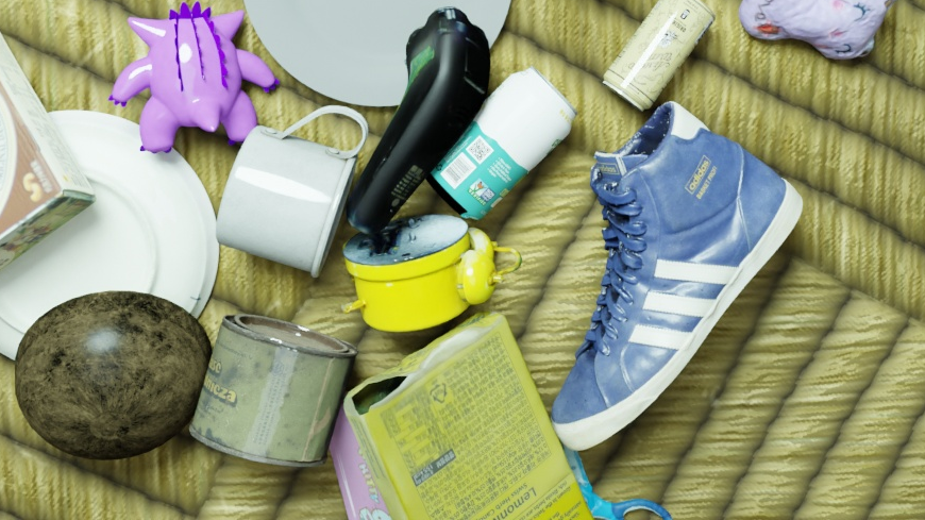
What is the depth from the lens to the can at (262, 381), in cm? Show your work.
Edges: (293, 323), (249, 460)
True span parallel to the image plane ~ 9.3 cm
Span in pixels = sqrt((293 - 249)**2 + (460 - 323)**2) = 144 px
Focal length ~ 980 px
Depth = focal length * true span / span in pixels = 980 * 9.3 / 144 = 63.3 cm
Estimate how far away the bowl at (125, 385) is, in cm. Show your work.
Edges: (14, 372), (206, 372)
True span parallel to the image plane ~ 12.2 cm
Span in pixels = 206 - 14 = 192 px
Depth = focal length * true span / span in pixels = 980 * 12.2 / 192 = 62.3 cm
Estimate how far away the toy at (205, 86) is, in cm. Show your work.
Edges: (113, 84), (278, 83)
True span parallel to the image plane ~ 10.5 cm
Span in pixels = sqrt((278 - 113)**2 + (84 - 83)**2) = 165 px
Depth = focal length * true span / span in pixels = 980 * 10.5 / 165 = 62.4 cm
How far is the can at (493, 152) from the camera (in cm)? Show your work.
Edges: (444, 199), (555, 87)
True span parallel to the image plane ~ 10.4 cm
Span in pixels = sqrt((555 - 444)**2 + (199 - 87)**2) = 158 px
Depth = focal length * true span / span in pixels = 980 * 10.4 / 158 = 64.5 cm
